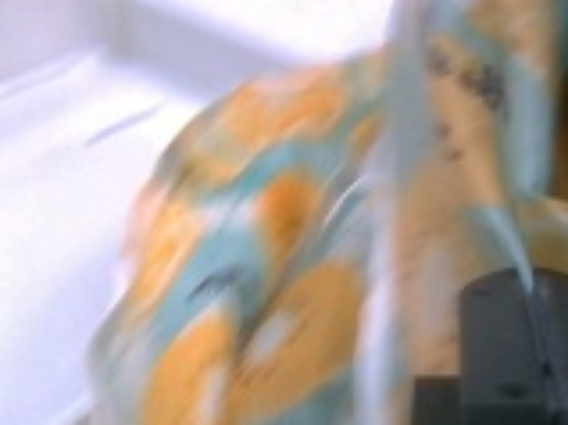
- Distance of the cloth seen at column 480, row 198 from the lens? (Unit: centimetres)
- About 9.9 centimetres.
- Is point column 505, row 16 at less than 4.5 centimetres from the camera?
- No.
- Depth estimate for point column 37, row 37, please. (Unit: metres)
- About 0.373 metres.
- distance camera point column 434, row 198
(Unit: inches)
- About 4.3 inches.
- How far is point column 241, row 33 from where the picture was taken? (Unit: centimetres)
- About 33.2 centimetres.
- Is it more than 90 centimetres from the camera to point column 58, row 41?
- No.
